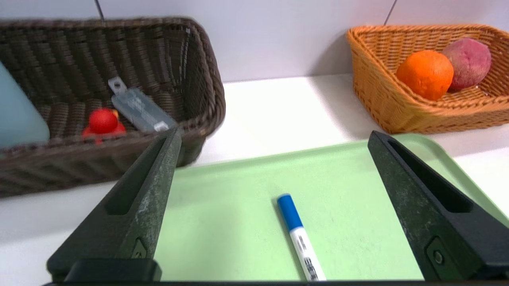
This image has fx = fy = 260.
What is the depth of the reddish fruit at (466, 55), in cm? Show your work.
True size ≈ 7.8 cm
Endpoints: (463, 38), (473, 86)
Apparent size = √((473 − 463)² + (86 − 38)²) = 49 px
Depth = focal length × true size / apparent size = 260 × 7.8 / 49 = 41.4 cm
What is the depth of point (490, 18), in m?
0.46
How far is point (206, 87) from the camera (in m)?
0.26
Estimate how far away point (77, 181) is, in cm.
25.8
